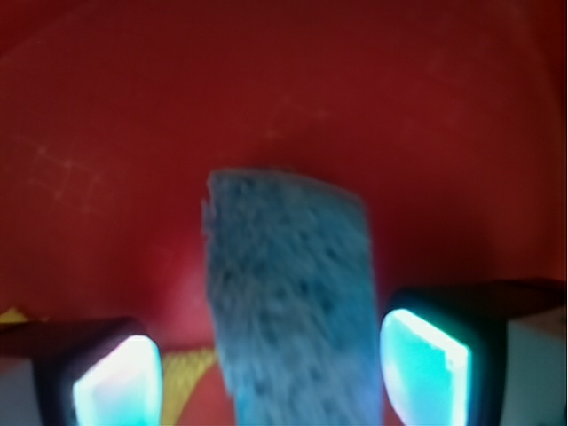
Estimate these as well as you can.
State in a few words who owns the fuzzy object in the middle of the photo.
Can't tell from the photo.
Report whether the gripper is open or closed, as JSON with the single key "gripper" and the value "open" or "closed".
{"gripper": "open"}
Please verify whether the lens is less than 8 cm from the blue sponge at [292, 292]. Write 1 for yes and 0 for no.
1
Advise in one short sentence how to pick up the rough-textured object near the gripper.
Grip it gently by its sides, as it looks soft and may squash.
